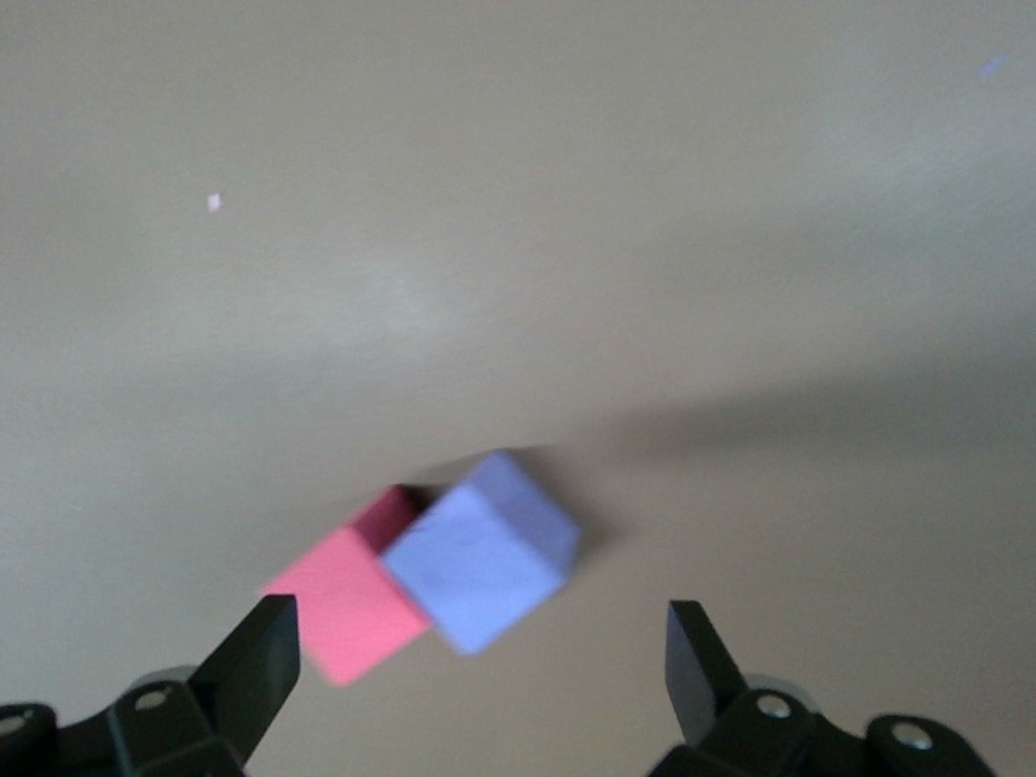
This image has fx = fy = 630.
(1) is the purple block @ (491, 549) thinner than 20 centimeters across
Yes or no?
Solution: Yes
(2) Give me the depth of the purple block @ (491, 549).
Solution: 27.0 centimeters
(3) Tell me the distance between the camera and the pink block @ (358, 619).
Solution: 28.8 centimeters
